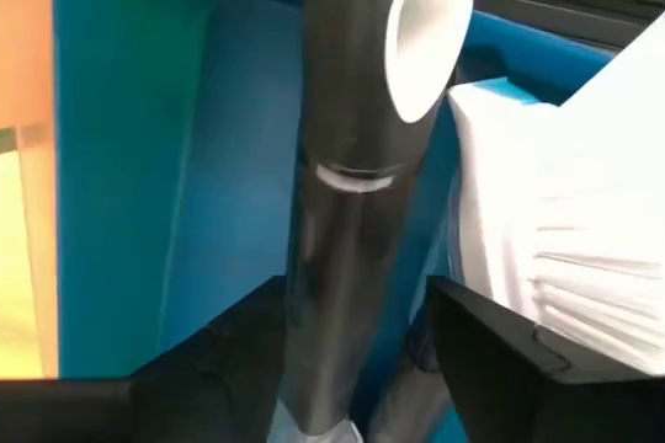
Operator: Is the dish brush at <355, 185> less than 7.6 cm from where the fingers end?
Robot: Yes.
